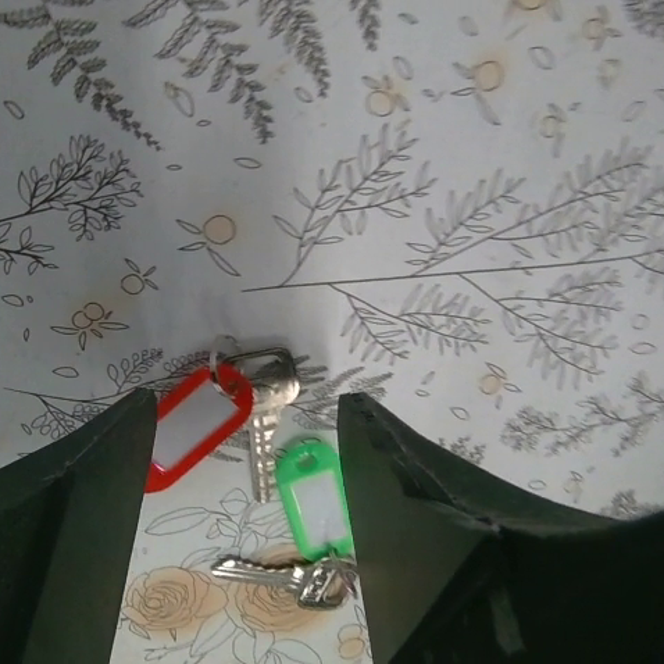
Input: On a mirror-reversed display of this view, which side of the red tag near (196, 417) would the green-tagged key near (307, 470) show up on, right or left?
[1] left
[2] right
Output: 1
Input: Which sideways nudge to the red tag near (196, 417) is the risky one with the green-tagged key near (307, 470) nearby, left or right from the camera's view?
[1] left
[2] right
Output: 2
